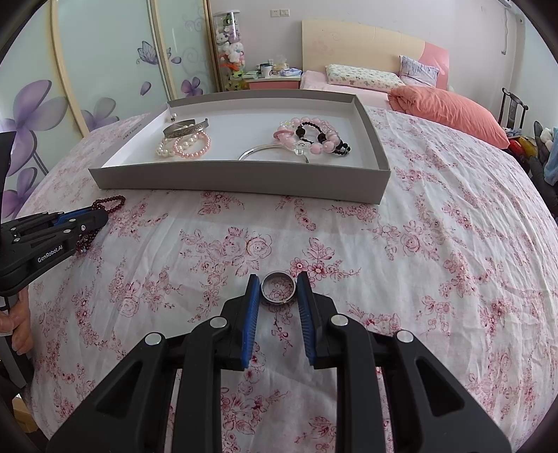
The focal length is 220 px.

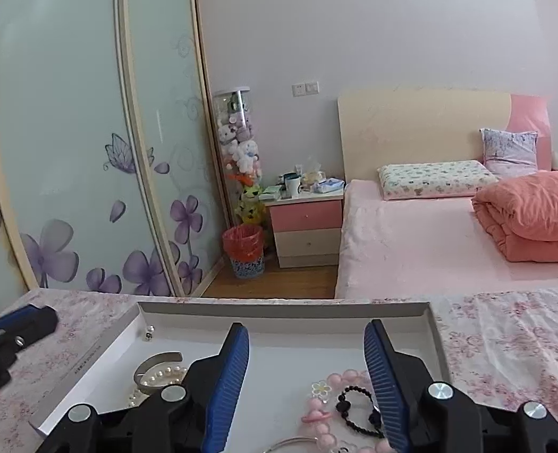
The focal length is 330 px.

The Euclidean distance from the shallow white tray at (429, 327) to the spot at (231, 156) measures 196.7 cm.
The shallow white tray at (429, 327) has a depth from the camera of 25.9 cm.
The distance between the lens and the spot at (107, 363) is 29.7 cm.
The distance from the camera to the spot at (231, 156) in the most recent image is 209.7 cm.
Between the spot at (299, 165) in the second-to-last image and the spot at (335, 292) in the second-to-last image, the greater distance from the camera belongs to the spot at (299, 165) in the second-to-last image.
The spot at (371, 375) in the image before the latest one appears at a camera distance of 4.7 cm.
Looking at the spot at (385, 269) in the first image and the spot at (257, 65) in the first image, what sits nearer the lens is the spot at (385, 269) in the first image.
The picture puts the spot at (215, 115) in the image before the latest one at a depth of 30.3 cm.
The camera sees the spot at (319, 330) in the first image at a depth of 7.0 cm.
